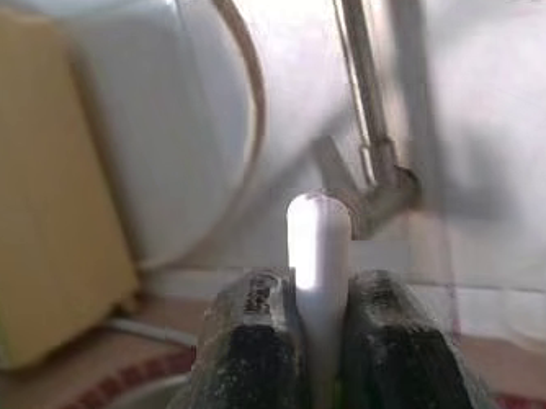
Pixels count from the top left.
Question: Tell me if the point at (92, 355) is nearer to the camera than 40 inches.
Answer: yes

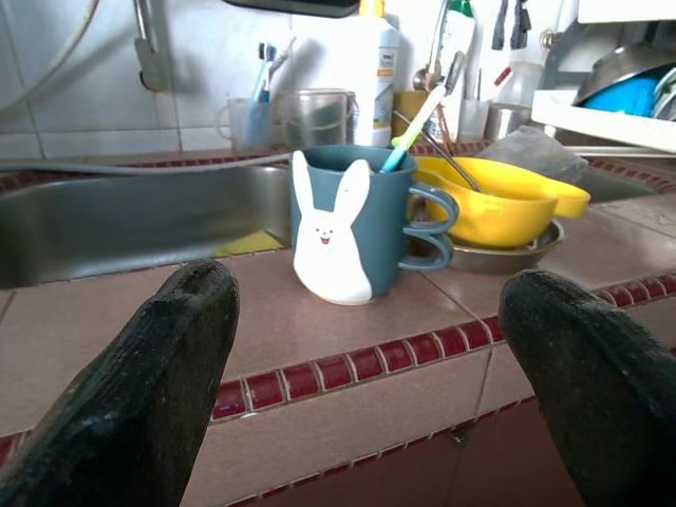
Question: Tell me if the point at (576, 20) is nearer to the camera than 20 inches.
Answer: no

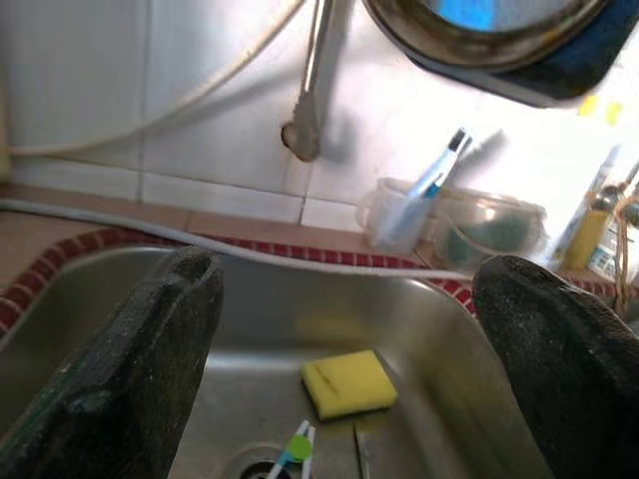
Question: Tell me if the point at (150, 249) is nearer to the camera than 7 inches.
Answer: no

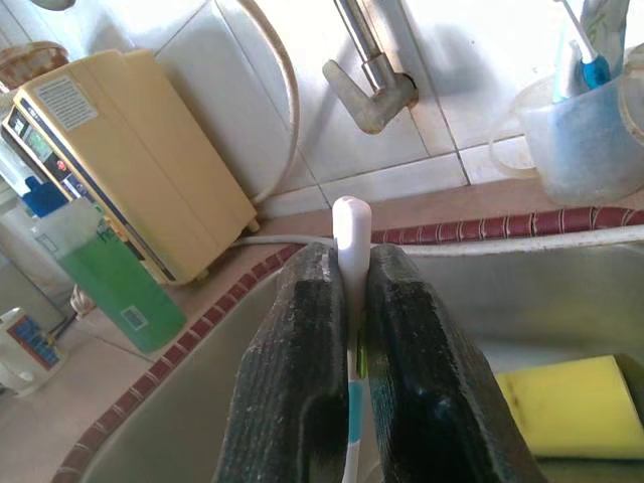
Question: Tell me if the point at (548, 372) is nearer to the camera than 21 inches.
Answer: yes

